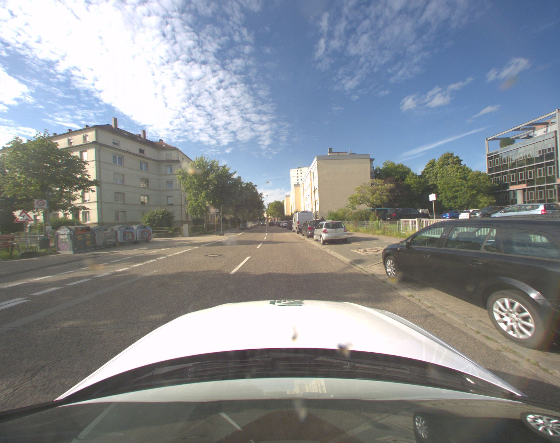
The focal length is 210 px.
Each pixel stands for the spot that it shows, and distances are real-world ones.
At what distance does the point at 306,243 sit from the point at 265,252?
15.1 ft

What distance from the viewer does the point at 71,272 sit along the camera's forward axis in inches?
286

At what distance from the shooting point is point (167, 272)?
6.60 meters

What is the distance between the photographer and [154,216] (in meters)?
26.9

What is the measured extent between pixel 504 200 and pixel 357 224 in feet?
132

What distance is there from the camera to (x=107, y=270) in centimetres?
725

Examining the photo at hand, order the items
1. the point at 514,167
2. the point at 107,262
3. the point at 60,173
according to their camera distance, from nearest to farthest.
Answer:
1. the point at 107,262
2. the point at 60,173
3. the point at 514,167

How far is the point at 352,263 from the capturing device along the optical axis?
731 cm

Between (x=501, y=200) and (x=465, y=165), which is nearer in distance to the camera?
(x=501, y=200)

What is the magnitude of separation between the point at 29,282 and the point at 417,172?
6009 centimetres

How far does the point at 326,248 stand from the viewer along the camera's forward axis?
37.1 ft

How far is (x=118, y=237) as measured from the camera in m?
16.5

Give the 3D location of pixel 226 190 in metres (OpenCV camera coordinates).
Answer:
(-8.37, -4.26, 30.74)

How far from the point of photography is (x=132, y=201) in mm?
35522

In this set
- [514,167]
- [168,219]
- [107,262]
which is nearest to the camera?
[107,262]

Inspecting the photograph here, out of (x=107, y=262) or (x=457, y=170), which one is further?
(x=457, y=170)

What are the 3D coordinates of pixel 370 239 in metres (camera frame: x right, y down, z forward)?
(5.68, 1.22, 13.75)

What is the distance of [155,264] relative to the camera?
782cm

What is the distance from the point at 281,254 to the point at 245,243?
5.69 meters

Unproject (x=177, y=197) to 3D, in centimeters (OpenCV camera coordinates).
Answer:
(-2074, -438, 4091)

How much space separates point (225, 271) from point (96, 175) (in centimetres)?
3614

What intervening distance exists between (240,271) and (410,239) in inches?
186

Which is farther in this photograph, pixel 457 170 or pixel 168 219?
pixel 457 170
